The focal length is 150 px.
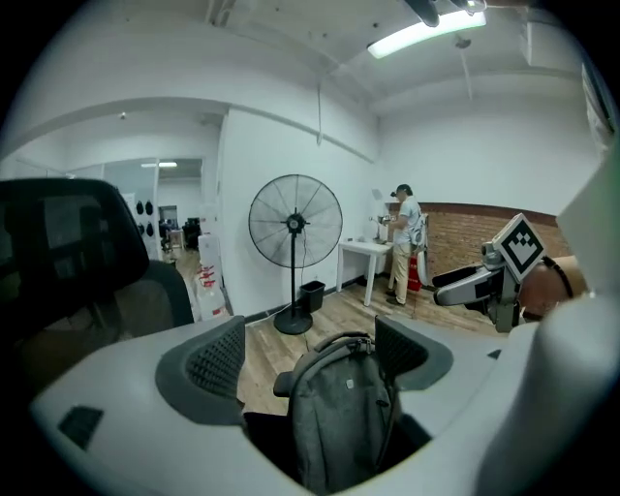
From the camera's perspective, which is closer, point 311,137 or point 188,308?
point 188,308

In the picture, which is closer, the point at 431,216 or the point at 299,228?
the point at 299,228

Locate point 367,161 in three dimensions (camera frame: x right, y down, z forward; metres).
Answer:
(0.932, -1.430, 2.173)

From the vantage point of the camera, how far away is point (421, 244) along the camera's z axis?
1516 millimetres

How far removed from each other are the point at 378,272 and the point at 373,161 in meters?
2.073

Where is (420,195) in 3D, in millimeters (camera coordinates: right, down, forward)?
(1724, -812, 1941)

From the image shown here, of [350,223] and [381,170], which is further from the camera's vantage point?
[381,170]

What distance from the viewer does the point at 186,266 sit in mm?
2874

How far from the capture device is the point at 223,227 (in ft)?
3.736

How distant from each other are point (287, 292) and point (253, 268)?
0.509m

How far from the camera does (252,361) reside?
94.3 cm

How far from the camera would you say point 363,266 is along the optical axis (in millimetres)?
2552

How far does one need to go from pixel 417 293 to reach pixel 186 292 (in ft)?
8.875

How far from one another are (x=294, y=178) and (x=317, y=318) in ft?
4.717

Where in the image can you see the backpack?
(343,417)

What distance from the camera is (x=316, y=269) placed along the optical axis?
186.3cm

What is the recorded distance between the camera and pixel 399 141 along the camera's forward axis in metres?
1.986

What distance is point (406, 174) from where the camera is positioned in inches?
80.66
